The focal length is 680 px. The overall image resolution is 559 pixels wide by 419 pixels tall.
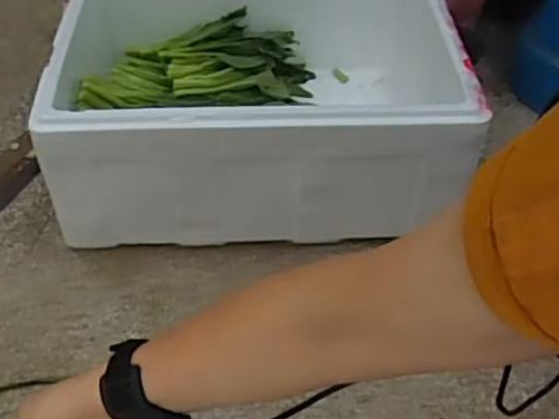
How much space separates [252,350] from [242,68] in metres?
0.79

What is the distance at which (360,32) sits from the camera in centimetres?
117.9

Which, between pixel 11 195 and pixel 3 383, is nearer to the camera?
pixel 3 383

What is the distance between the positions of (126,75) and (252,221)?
0.37 m

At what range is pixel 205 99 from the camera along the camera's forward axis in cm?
113.0

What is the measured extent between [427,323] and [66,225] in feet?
2.36

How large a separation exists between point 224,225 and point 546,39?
0.62 m

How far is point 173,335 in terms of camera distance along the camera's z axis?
18.58 inches

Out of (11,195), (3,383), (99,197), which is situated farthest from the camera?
(11,195)

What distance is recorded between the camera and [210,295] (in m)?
0.95

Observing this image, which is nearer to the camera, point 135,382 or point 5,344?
point 135,382

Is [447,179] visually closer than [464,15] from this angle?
Yes

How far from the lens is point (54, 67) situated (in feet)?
3.04

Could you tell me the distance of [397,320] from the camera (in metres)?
0.35

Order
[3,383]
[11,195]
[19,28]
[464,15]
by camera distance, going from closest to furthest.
1. [3,383]
2. [11,195]
3. [464,15]
4. [19,28]

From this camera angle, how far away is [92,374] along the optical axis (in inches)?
20.21

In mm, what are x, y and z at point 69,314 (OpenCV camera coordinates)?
(-282, 141, 911)

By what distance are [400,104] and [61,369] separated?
0.54m

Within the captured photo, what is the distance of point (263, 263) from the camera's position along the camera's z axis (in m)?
0.99

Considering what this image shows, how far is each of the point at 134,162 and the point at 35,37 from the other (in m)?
0.63

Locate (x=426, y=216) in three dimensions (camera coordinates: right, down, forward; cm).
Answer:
(19.6, 0.9, 92.8)

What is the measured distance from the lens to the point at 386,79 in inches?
48.31

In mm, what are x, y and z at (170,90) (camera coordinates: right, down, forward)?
(-187, -203, 1147)
